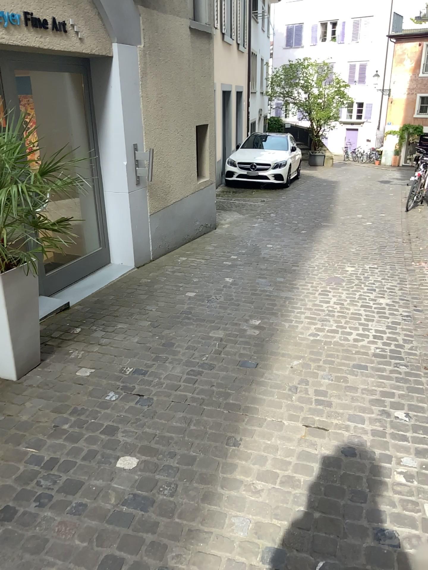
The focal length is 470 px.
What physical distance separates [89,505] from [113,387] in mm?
929

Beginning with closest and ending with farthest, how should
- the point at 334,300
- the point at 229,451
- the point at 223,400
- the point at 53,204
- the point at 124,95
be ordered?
the point at 229,451 < the point at 223,400 < the point at 53,204 < the point at 334,300 < the point at 124,95

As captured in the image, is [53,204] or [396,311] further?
[396,311]

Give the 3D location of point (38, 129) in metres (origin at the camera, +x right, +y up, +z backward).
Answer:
(-1.70, 1.45, -4.60)

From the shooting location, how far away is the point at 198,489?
205 centimetres

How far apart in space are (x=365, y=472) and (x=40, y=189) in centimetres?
218

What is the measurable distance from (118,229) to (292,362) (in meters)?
2.54

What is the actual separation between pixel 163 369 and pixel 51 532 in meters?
1.32

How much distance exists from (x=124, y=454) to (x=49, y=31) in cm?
306

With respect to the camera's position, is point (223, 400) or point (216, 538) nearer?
point (216, 538)

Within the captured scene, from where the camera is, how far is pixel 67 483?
6.80 feet

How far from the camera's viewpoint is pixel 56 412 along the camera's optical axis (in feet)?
8.45

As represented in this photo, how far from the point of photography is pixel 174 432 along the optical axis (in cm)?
244

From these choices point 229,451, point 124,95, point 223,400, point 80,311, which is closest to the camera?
point 229,451

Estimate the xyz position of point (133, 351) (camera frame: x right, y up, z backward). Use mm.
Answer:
(-549, -506, -3283)

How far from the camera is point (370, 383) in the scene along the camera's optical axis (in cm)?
292

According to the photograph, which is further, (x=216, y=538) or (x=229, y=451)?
(x=229, y=451)

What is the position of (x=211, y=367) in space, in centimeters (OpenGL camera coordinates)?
(-1, -58, -309)

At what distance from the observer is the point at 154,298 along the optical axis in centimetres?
428

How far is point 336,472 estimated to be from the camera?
2.16 meters

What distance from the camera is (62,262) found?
14.5 ft

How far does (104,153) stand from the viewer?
462 cm

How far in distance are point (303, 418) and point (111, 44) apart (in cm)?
359
